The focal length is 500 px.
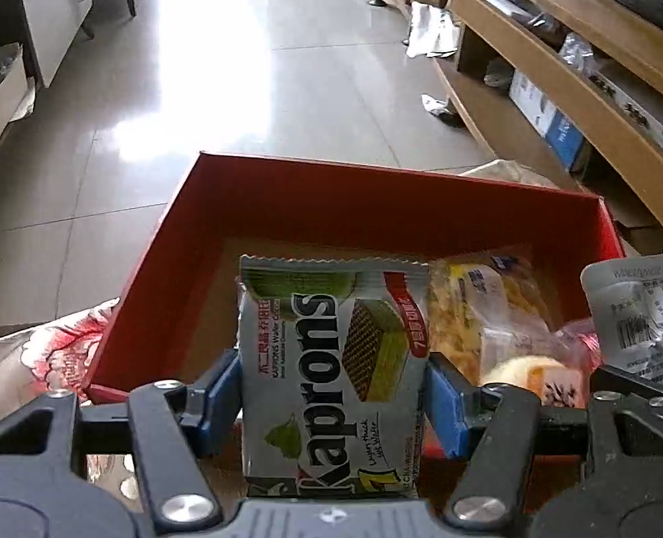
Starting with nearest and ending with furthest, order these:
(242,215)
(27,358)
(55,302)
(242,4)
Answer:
(27,358) → (242,215) → (55,302) → (242,4)

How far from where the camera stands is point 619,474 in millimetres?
63

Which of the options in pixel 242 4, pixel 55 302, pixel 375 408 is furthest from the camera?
pixel 242 4

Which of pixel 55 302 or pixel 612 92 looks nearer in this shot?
pixel 612 92

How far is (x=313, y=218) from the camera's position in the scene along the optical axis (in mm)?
338

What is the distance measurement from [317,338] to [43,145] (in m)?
1.005

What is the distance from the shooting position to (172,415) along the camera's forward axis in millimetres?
92

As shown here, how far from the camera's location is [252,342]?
0.139 metres

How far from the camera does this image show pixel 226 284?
1.080 ft

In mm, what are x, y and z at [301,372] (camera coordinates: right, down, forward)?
(-8, 29, 139)

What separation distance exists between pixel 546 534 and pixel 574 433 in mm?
44

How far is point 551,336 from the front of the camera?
24.2 centimetres

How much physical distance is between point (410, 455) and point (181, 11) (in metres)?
1.664

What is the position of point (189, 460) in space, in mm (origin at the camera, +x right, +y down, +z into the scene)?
(-23, 32, 75)

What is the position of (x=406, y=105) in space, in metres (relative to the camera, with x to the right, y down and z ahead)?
(0.163, -0.354, 1.028)

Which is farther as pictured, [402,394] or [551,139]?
[551,139]

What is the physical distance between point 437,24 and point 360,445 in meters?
0.995

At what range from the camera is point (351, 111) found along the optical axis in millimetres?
1000

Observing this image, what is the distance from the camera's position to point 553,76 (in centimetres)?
55.4

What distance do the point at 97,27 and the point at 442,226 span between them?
1519 millimetres

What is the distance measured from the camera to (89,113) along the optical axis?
0.984 m

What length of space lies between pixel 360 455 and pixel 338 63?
117.5cm

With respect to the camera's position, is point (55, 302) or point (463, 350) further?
point (55, 302)
